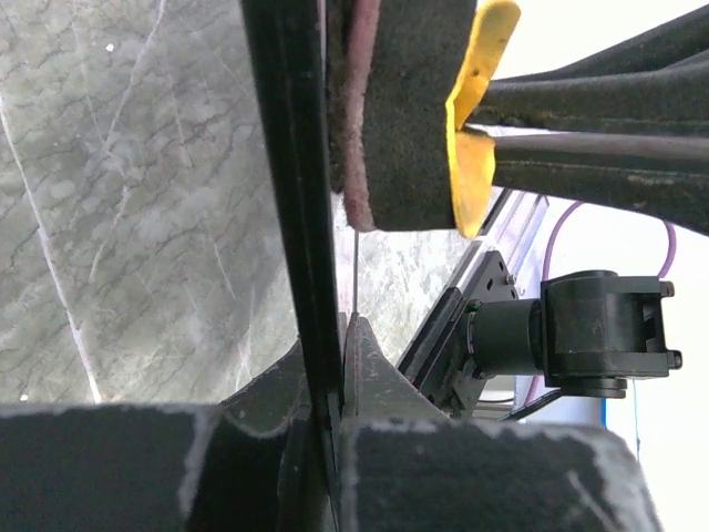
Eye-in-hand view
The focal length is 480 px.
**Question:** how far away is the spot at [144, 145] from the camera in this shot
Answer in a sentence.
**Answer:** The camera sees the spot at [144, 145] at a depth of 0.228 m.

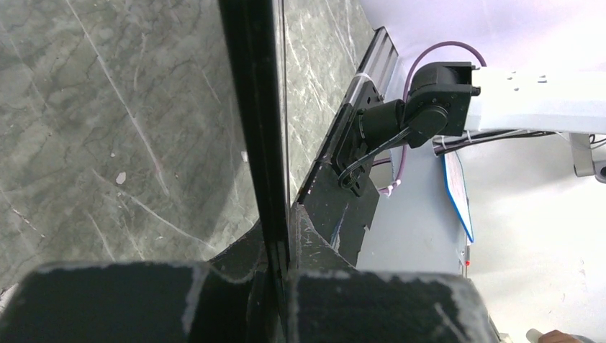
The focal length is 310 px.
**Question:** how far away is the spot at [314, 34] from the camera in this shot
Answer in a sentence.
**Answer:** The camera sees the spot at [314, 34] at a depth of 0.414 m.

